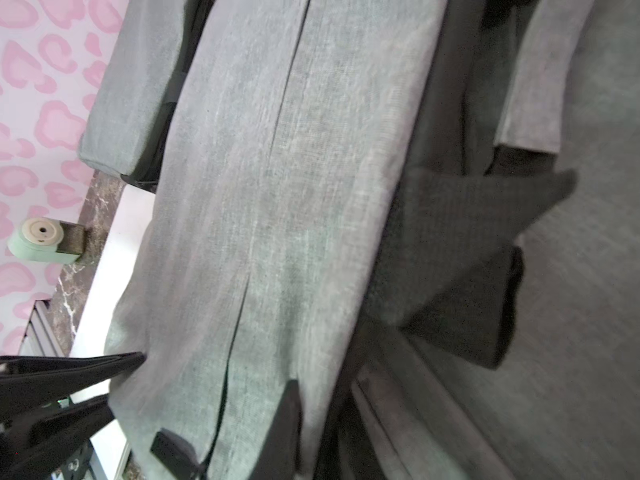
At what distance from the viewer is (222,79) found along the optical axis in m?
0.195

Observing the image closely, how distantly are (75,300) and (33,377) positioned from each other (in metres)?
0.451

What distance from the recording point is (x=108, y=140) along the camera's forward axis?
43.9 cm

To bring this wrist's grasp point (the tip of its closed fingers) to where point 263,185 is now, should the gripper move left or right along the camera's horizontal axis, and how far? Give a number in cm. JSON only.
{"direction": "left", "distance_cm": 2.7}

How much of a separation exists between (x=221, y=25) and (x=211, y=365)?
0.764 ft

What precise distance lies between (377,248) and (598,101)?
0.266 ft

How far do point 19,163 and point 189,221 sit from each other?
1.961ft

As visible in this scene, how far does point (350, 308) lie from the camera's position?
8.0cm

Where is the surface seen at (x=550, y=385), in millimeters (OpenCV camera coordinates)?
(74, 44, 89)

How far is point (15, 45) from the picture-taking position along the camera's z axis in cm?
46.9

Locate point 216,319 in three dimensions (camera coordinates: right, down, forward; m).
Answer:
(-0.057, 0.041, 0.146)

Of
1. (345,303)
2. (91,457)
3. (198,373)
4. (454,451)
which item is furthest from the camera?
(91,457)

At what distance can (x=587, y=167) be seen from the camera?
0.086 m

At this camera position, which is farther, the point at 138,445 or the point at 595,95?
the point at 138,445

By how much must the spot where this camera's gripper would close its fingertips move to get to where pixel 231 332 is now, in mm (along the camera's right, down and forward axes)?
(-44, -7, 42)

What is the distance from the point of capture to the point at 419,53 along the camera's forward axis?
0.256 ft

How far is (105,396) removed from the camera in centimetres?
18.2

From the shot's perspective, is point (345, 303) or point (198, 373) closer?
point (345, 303)

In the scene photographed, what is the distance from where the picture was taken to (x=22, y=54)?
0.478 m

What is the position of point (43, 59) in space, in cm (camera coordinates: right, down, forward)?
(-53.0, -32.2, 49.9)

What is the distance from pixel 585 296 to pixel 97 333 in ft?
1.680

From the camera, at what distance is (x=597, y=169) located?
8.5cm

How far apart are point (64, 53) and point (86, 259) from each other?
387 mm

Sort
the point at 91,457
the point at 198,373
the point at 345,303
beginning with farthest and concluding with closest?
the point at 91,457 > the point at 198,373 > the point at 345,303

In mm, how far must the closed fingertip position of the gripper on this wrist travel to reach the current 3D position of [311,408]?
18

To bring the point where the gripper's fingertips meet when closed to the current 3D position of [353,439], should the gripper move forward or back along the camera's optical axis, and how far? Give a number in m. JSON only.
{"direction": "back", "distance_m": 0.028}

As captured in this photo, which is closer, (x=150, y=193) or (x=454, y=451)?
(x=454, y=451)
